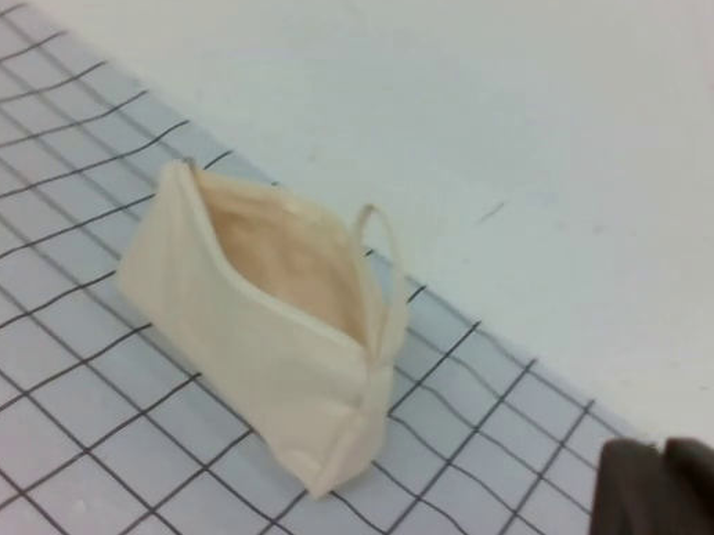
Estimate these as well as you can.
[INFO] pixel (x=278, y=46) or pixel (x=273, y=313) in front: pixel (x=273, y=313)
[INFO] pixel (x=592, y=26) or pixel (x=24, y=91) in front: pixel (x=592, y=26)
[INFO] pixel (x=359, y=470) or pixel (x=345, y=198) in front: pixel (x=359, y=470)
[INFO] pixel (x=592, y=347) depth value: 60.2 cm
